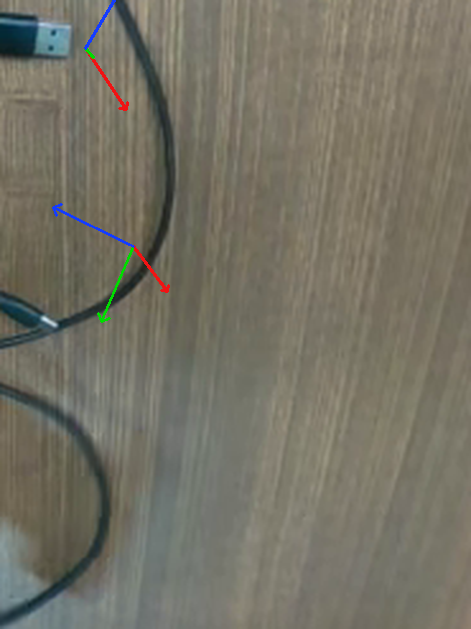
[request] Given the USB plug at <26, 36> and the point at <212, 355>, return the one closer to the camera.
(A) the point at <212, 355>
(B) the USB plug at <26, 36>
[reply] (B)
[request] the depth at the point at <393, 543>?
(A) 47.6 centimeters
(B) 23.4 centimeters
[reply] (A)
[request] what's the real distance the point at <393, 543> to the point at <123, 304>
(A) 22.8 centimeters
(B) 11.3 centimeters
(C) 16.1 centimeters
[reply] (A)
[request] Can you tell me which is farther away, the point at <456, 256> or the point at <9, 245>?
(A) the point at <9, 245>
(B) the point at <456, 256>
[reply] (B)
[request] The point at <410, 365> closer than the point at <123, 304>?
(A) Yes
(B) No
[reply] (B)
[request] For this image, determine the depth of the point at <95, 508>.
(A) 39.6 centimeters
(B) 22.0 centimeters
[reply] (A)
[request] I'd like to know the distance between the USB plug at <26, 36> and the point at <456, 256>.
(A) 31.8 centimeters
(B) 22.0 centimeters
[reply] (B)
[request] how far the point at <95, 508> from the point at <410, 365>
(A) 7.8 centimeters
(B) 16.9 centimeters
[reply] (B)
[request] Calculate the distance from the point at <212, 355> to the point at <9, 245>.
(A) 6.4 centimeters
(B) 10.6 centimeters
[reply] (B)
